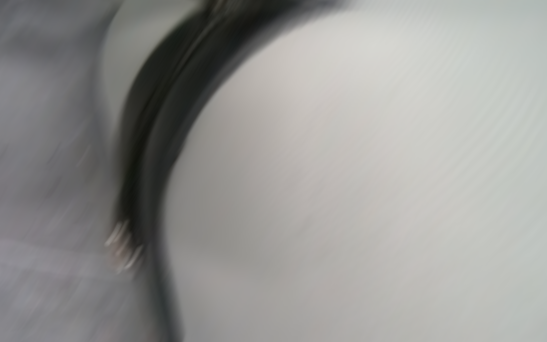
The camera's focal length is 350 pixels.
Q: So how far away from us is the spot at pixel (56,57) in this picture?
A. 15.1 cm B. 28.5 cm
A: A
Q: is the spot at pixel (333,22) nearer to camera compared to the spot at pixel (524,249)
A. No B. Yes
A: A
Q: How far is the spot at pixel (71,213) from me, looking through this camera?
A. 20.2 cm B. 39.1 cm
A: A
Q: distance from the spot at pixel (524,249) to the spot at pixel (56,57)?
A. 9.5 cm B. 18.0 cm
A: B
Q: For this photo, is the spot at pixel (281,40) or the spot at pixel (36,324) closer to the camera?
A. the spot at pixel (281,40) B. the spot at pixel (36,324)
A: A
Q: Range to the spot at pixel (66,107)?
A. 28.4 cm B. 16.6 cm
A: B
